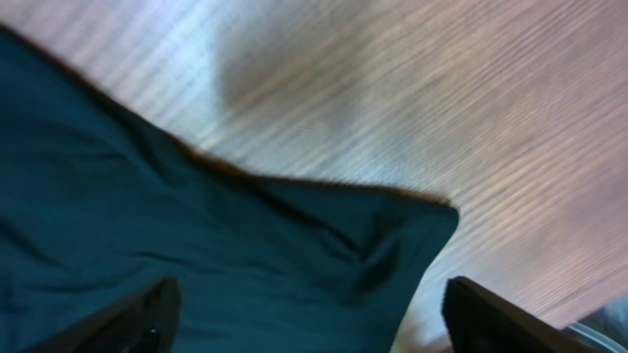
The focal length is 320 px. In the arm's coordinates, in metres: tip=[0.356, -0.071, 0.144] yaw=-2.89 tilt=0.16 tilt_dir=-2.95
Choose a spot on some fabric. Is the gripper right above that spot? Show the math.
Fabric: pixel (297, 259)
Where the gripper would land: (279, 135)
Error right in the image ≈ 0.012 m
Error up in the image ≈ -0.110 m
Image right, in the arm's axes = (cos(yaw), sin(yaw)) = (cos(-2.89), sin(-2.89)) = (-0.969, -0.249)
Image up, in the arm's axes = (-sin(yaw), cos(yaw)) = (0.249, -0.969)
Move = error right × image right + error up × image up = 0.012 × (-0.969, -0.249) + (-0.110) × (0.249, -0.969) = (-0.039, 0.104) m
Target = tip + move = (0.356, -0.071) + (-0.039, 0.104) = (0.317, 0.033) m
Length of the move = √((-0.039)² + 0.104²) = 0.111 m
Lined up (within 0.02 m)? 0.111 ≥ 0.02, so no
